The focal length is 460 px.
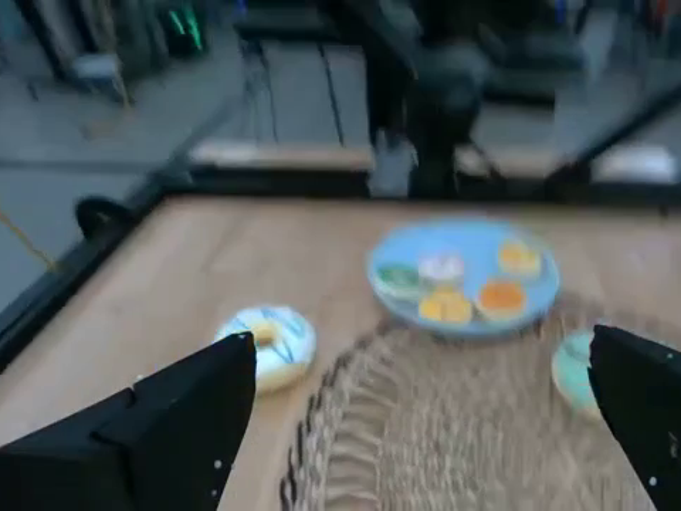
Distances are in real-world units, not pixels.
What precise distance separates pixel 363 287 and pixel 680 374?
0.389 meters

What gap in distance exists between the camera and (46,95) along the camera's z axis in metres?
3.903

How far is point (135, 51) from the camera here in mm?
4154

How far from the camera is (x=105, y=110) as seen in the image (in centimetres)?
353.2

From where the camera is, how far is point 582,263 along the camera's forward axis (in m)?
0.464

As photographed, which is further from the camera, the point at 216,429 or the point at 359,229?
the point at 359,229

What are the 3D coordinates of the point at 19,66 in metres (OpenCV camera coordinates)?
(-2.969, -1.757, 4.495)

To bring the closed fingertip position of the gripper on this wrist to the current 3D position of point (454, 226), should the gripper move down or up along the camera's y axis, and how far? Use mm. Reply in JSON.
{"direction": "up", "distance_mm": 52}

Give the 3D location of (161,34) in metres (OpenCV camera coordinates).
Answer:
(-1.609, -1.990, 4.278)

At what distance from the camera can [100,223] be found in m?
0.582

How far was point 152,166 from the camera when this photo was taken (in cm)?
268.6

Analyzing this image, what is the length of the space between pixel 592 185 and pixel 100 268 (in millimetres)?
594

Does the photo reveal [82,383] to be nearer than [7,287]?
Yes

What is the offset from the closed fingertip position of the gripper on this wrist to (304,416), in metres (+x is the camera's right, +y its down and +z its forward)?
(-0.045, 0.100, 0.237)

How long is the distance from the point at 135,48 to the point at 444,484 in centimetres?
469.8

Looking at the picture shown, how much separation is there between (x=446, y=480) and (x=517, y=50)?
79.3 centimetres

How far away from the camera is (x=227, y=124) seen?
10.293 feet

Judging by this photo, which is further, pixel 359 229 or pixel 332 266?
pixel 359 229

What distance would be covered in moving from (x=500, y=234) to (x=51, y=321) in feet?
1.487

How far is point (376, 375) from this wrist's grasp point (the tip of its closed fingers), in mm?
270

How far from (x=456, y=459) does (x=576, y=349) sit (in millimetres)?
123

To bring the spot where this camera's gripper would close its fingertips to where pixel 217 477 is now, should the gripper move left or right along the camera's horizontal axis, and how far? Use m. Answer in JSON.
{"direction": "left", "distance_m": 0.042}

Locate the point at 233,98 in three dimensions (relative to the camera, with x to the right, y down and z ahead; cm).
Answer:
(-80.5, -119.1, 357.2)

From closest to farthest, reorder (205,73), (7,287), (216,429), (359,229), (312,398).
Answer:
1. (216,429)
2. (312,398)
3. (359,229)
4. (7,287)
5. (205,73)

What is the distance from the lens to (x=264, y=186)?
0.625 metres

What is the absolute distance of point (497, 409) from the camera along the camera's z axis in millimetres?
330

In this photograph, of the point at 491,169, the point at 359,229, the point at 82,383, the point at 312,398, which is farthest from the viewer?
the point at 491,169
